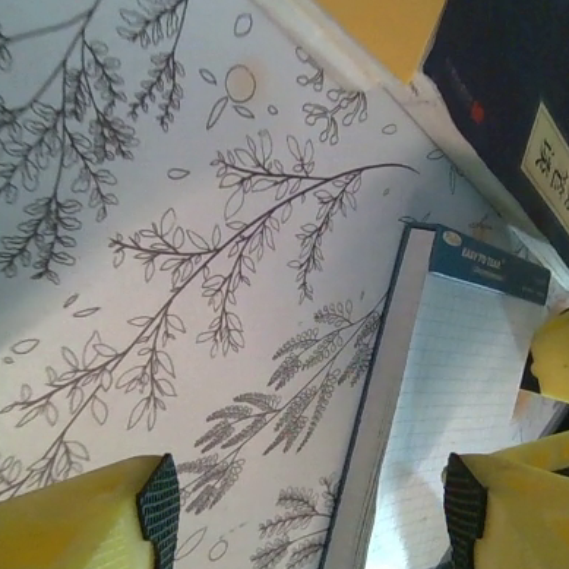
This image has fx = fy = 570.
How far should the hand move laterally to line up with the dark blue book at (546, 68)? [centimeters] right by 9.3
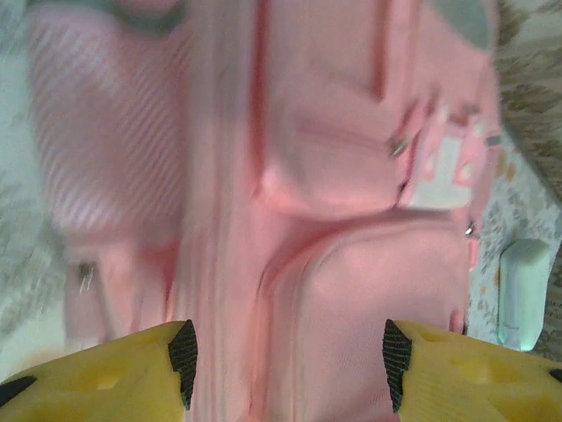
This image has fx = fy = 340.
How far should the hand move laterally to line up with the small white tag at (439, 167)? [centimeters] right by 10.9
